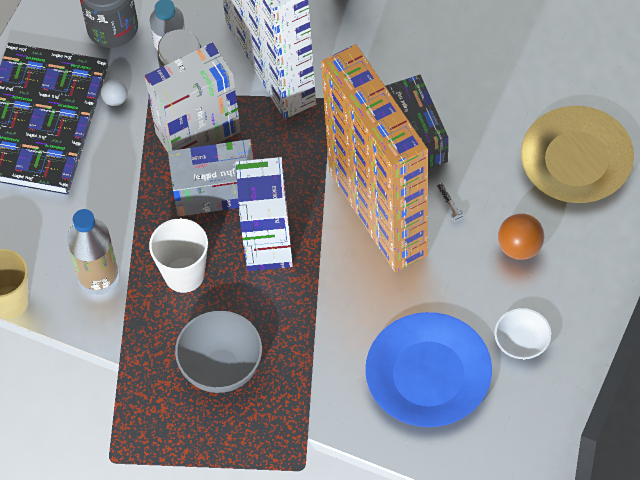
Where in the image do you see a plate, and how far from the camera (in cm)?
[577,154], 353.8 cm

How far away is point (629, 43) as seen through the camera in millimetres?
3630

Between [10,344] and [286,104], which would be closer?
[286,104]

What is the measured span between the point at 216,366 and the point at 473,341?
364 millimetres

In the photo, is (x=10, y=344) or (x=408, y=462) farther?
(x=10, y=344)

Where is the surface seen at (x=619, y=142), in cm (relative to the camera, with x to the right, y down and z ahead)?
(44.0, -14.3, 353.5)

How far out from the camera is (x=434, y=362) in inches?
133.40

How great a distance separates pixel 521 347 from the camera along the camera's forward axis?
133.63 inches

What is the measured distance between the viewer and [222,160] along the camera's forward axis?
3470 mm

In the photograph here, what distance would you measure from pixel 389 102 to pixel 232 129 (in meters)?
0.394

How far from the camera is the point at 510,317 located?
340.4cm

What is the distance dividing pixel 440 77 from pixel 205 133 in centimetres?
37.0

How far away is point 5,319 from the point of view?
345.2 centimetres

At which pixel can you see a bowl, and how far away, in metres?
(218, 351), 3.408 metres

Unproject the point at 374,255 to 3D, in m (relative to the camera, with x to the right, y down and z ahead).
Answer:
(0.079, 0.022, 3.477)

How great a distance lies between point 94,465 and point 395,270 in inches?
32.52

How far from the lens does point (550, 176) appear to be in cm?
352.0

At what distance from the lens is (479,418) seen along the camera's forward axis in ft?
10.990

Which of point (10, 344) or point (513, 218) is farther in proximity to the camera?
point (10, 344)
